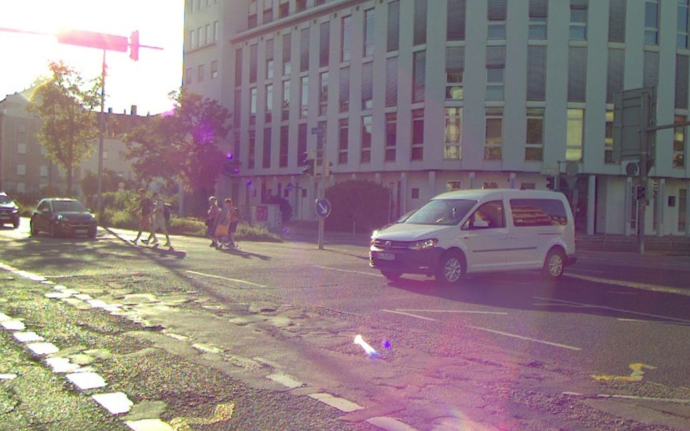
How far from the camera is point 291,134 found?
54.8 m

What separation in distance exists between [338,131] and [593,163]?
2261 cm

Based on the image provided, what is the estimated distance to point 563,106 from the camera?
145ft

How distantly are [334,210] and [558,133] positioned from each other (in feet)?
47.0

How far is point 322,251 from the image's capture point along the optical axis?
19.3m

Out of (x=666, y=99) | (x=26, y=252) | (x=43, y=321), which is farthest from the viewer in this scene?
(x=666, y=99)

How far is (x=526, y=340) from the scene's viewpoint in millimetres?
7645

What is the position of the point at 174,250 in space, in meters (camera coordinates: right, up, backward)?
(-4.51, -0.89, -17.89)

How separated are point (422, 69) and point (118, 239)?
2767 centimetres

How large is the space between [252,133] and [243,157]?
244cm

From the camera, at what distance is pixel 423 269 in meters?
14.9

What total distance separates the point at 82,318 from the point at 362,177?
38115mm

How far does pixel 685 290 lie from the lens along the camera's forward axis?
486 inches

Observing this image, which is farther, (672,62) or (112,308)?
(672,62)

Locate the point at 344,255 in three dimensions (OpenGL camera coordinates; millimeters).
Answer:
(-42, -981, -17598)

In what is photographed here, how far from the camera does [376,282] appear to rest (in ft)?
40.5

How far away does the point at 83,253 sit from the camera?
16.6 m

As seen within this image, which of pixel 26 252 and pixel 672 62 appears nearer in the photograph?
pixel 26 252

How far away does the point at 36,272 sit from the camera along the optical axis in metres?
12.0

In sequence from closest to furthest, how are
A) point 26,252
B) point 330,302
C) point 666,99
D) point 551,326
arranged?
point 551,326
point 330,302
point 26,252
point 666,99

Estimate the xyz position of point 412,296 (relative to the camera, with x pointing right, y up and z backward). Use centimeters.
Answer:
(99, -117, -1060)

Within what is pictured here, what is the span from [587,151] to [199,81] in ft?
117

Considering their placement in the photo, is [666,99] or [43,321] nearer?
[43,321]
